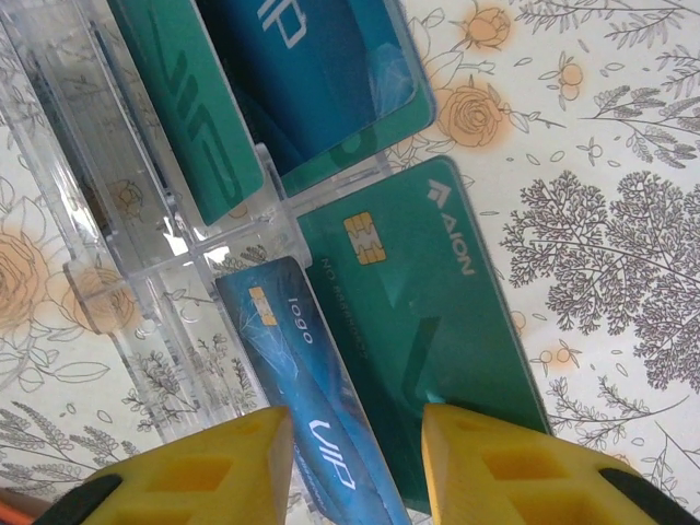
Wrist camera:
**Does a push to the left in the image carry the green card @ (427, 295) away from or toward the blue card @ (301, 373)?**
toward

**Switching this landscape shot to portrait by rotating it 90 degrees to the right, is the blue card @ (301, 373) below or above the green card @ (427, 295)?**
above

